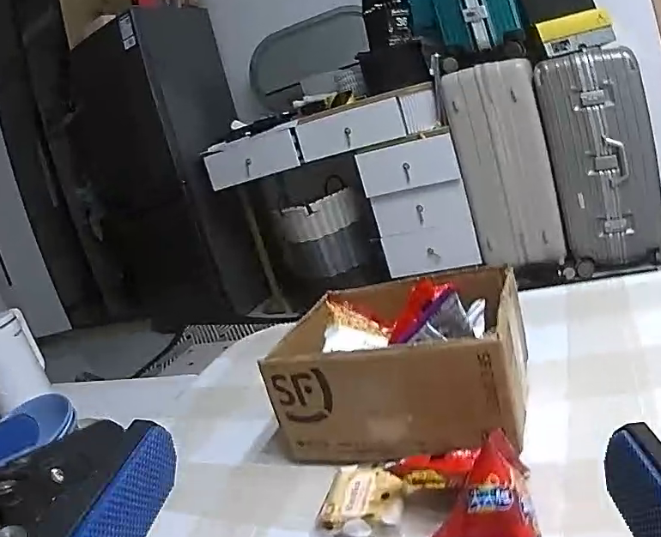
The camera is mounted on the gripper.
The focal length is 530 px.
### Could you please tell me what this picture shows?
It shows an open cardboard box of colourful packets on a table, with a few more packets in front of it and furniture and suitcases behind.

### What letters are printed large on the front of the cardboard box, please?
The large letters on the front of the box are "SF".

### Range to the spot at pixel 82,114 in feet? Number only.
8.5

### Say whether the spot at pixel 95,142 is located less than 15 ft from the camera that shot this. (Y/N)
Y.

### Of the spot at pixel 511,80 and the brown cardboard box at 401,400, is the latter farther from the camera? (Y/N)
N.

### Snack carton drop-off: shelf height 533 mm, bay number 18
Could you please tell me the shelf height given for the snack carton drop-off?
The shelf height given is 533 mm.

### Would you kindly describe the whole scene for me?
An open cardboard box holding shiny packets stands on a covered table, with more packets lying in front of it and blue-and-black gripper fingers at the lower edges. Behind the table are a dark fridge-like cabinet, a white desk with drawers and a mirror, and a ribbed basket. Several suitcases are stacked or standing on the right.

